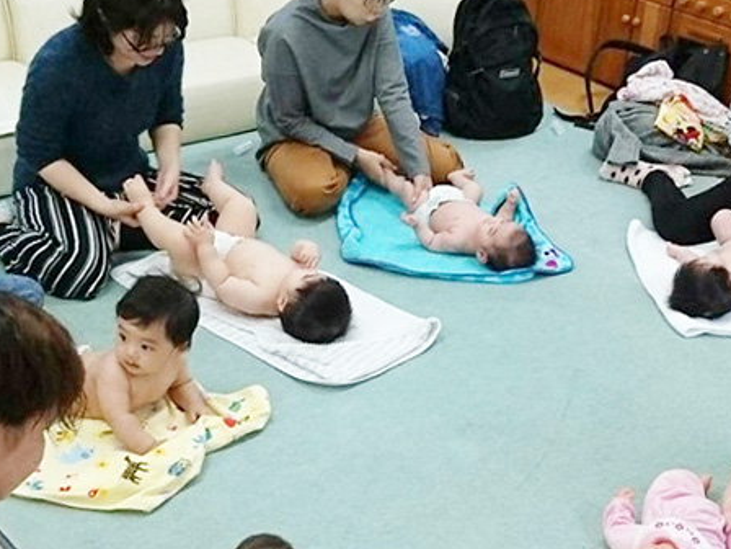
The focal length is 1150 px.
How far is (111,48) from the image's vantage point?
2.63 m

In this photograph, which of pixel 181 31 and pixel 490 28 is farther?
pixel 490 28

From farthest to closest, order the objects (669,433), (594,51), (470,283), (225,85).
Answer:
(594,51)
(225,85)
(470,283)
(669,433)

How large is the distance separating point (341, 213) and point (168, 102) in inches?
23.3

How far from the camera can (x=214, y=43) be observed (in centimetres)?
384

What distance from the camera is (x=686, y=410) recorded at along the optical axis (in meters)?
2.58

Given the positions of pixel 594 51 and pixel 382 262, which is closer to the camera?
pixel 382 262

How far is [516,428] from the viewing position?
248cm

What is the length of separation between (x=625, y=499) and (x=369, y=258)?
1.10 m

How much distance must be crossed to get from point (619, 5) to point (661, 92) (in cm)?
69

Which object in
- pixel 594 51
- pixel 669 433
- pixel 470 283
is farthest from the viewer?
pixel 594 51

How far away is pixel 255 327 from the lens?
2733 mm

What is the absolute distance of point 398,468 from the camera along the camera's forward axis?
7.66 feet

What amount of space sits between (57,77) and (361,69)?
0.96 metres

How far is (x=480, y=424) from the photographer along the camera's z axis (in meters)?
2.49

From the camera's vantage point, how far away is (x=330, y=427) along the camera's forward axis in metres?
2.44

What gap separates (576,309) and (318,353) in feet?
2.40

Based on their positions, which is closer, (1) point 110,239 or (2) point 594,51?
(1) point 110,239

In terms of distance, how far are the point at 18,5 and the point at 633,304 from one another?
2047 millimetres

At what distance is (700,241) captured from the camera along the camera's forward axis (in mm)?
3284

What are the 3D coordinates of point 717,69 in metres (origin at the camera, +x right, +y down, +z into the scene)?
(1.26, -0.74, 4.05)

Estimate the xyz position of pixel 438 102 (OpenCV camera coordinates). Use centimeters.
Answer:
(25, -59, 388)

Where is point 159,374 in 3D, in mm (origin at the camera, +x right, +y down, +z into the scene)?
(-408, 198, 2318)
